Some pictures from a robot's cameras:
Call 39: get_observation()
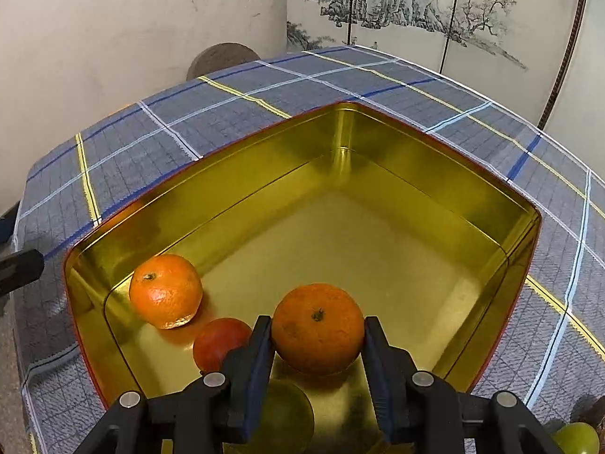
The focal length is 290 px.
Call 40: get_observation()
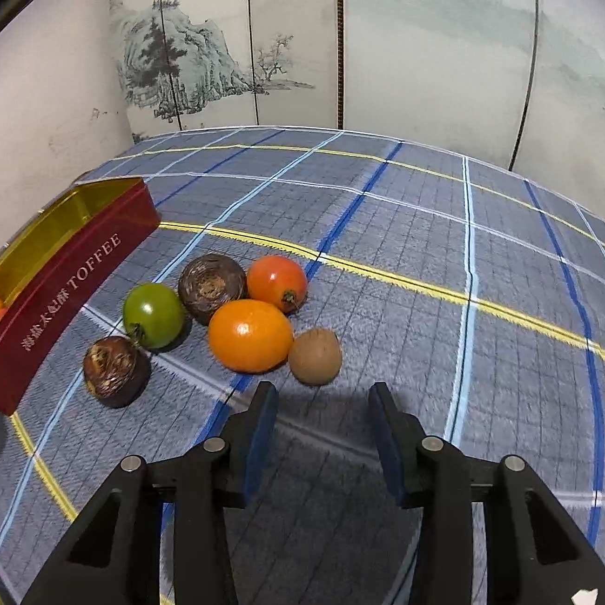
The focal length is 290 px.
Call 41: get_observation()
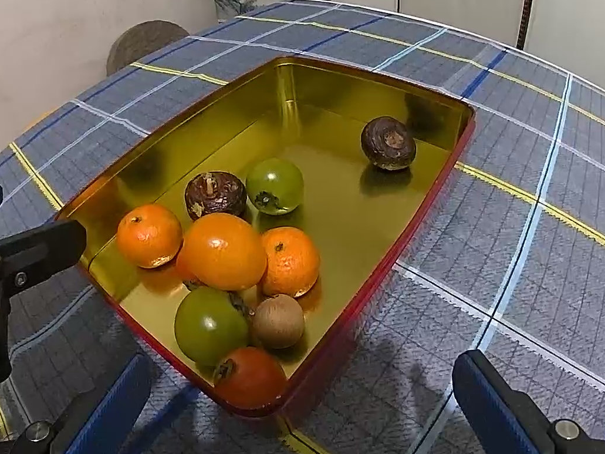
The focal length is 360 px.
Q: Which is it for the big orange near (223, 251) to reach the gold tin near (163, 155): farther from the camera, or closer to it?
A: farther
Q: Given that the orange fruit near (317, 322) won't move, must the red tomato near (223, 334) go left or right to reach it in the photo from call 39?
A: right
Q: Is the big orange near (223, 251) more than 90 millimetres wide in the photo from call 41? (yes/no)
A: no
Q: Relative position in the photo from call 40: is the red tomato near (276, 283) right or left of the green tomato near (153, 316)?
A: right
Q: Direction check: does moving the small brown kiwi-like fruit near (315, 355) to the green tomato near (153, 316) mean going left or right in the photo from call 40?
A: left
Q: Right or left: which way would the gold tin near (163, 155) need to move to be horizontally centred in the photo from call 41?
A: right
